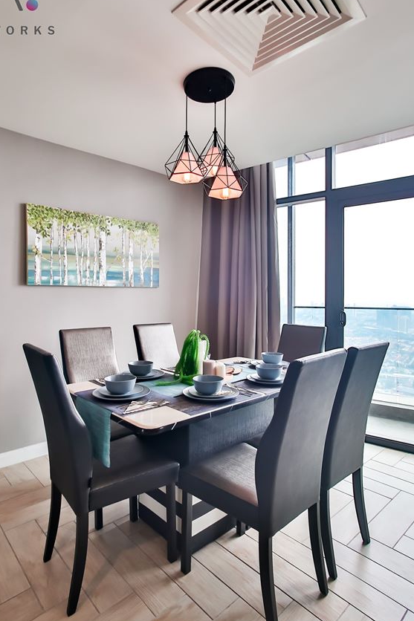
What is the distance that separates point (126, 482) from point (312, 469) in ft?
2.59

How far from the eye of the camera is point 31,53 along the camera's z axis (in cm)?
182

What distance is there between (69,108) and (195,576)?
2.76m

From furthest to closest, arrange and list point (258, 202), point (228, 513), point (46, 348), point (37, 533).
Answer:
point (258, 202) > point (46, 348) > point (37, 533) > point (228, 513)

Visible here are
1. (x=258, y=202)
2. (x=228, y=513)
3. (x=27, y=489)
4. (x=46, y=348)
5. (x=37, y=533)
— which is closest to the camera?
(x=228, y=513)

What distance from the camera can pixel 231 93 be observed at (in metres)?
2.23

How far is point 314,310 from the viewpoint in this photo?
145 inches

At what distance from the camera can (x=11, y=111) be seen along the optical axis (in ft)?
8.00

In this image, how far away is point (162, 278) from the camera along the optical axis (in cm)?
389

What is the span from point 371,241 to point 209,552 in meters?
2.70

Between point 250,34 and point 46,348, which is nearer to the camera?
point 250,34

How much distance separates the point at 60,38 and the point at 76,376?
1.90 metres

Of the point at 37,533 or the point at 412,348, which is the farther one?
the point at 412,348

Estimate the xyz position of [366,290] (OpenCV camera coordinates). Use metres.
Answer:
(1.40, -0.18, 3.35)

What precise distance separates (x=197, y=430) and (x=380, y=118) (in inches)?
96.9

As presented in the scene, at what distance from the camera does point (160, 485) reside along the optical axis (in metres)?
1.75

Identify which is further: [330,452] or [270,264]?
[270,264]

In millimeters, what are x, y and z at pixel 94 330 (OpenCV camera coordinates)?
(-811, 145, 2690)

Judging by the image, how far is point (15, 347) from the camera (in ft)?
9.40

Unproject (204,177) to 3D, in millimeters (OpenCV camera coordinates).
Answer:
(-18, -763, 2132)

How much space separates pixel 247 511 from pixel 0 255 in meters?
2.44

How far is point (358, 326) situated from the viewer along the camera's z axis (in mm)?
3399

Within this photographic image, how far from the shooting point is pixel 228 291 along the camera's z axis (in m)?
4.02
